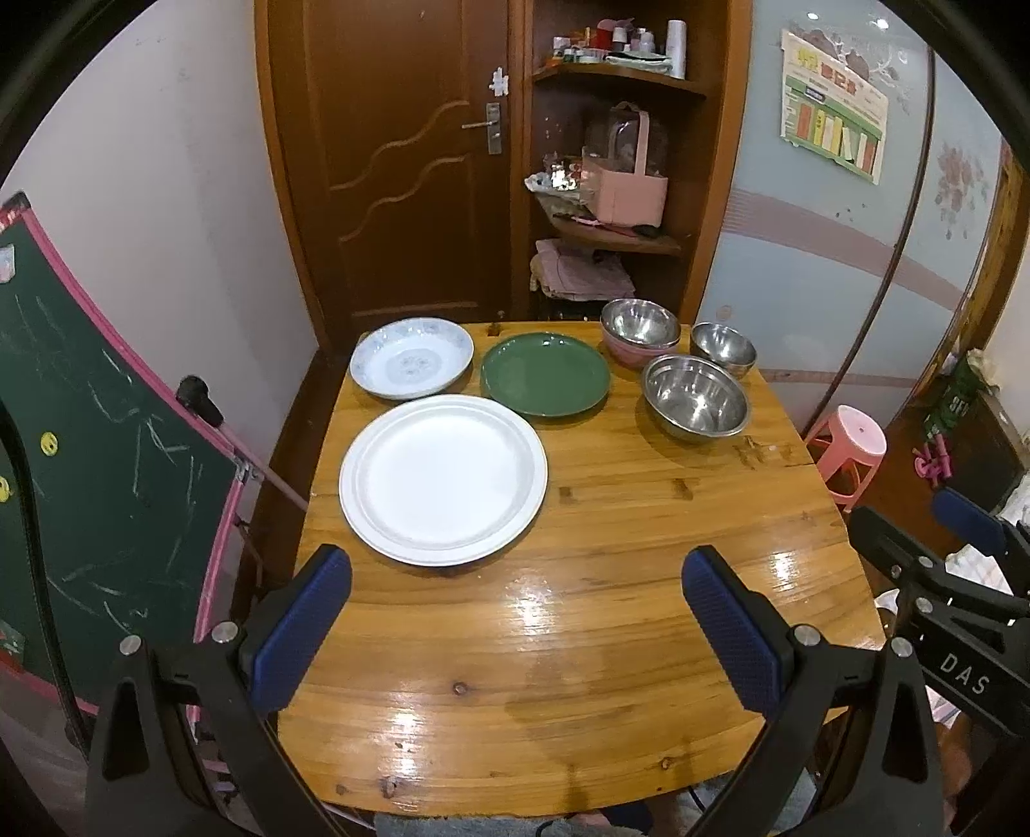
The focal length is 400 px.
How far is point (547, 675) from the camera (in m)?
0.297
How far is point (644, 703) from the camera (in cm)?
27.5
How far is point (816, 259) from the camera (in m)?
0.755
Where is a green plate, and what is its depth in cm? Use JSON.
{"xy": [541, 373], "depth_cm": 54.2}
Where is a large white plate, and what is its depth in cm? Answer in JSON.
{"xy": [445, 478], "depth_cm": 43.4}
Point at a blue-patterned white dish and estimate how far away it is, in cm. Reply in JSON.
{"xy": [409, 358], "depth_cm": 56.6}
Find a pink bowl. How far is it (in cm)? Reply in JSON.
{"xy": [631, 355], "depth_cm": 52.6}
